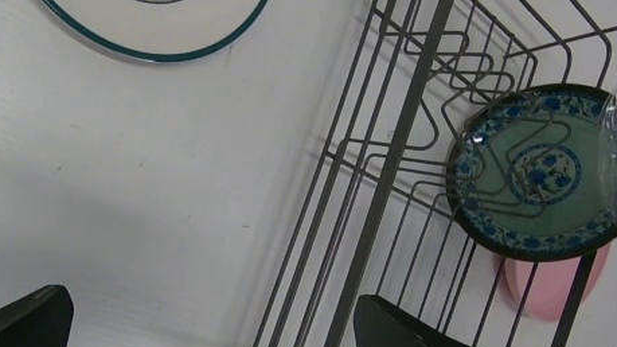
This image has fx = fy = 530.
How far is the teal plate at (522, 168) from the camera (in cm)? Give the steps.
Physical size ~ 14.6 cm
Edge pixels: (522, 91), (538, 260)
Apparent size = sqrt((538 - 522)**2 + (260 - 91)**2) = 170 px
Depth = focal length * physical size / apparent size = 530 * 14.6 / 170 = 45.5 cm
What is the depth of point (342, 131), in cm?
40.6
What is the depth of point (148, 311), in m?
0.35
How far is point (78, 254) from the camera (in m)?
0.32
